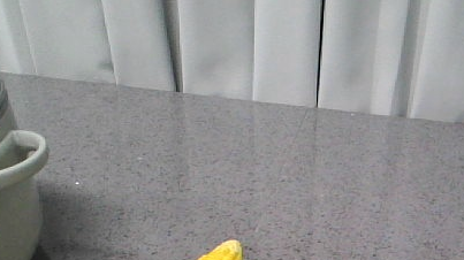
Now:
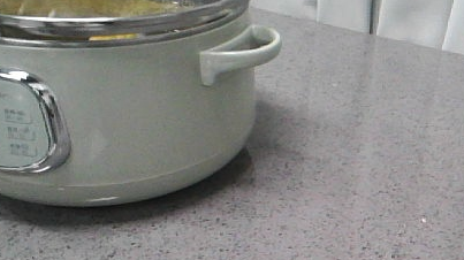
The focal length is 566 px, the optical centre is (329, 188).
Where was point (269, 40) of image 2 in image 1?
[35, 147]
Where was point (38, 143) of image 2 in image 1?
out of view
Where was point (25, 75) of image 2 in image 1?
out of view
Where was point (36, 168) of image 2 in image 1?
out of view
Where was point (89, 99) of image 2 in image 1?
out of view
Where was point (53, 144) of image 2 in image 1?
out of view
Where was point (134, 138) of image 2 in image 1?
out of view
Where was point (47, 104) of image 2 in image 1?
out of view
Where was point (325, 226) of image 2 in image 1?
out of view
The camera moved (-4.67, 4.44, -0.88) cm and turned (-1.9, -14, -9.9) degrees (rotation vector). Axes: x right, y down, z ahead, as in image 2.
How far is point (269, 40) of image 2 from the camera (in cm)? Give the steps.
In image 1: (35, 147)
Lens distortion: small
With the camera's turn undone = (35, 147) rotated by (1.9, 14, 9.9) degrees = (204, 98)
Shift in x = 204 - 269 = -65 px
Pixels from centre = 204 - 329 = -125 px
Depth = (focal length * move right - pixels from centre * move ahead) / shift = (566 * (-4.67) - (-125) * (-0.88)) / (-65) = (-2643.22 - 110) / (-65) = -2753.22 / (-65) = 42.4 cm
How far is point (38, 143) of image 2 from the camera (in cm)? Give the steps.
In image 1: out of view, so can't triangulate
Depth by eye: about 36.3 cm
